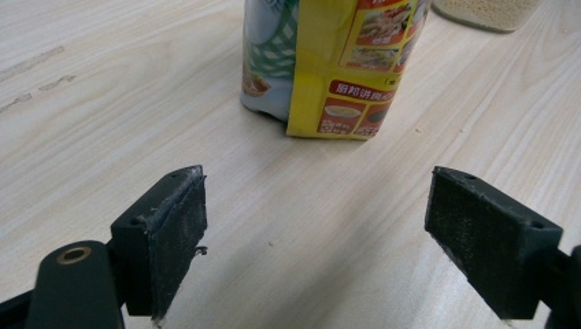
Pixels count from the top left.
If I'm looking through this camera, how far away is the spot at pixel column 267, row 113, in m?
around 0.156 metres
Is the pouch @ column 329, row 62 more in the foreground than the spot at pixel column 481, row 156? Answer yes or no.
yes
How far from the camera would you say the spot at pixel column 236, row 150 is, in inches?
around 6.0 inches
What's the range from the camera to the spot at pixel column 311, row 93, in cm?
around 13.0 centimetres
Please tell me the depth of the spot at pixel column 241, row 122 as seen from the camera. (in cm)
around 16.2 centimetres
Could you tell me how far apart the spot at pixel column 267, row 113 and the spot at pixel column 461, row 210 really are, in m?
around 0.103 metres
